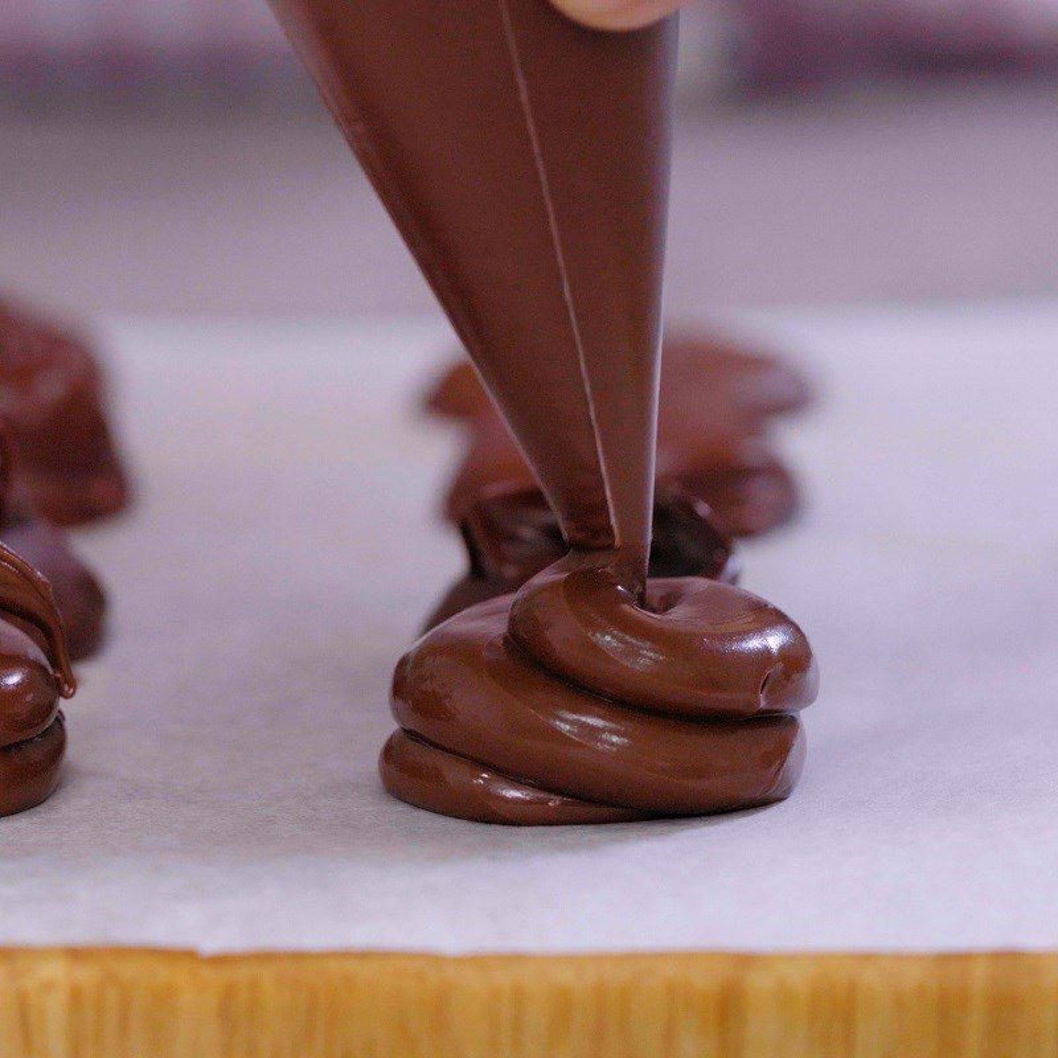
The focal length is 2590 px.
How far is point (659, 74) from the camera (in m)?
0.208
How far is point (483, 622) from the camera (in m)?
0.230
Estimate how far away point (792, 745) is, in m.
0.227
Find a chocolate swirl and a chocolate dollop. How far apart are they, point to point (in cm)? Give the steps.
Chocolate swirl: at (599, 704), depth ≈ 22.0 cm
Chocolate dollop: at (538, 542), depth ≈ 25.8 cm
Difference across the image ≈ 1.4 cm
Depth difference = 25.8 − 22.0 = 3.8 cm
Distance = √(difference across the image² + depth difference²) = √(1.4² + 3.8²) = 4.0 cm
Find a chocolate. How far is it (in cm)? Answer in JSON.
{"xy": [677, 389], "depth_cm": 34.1}
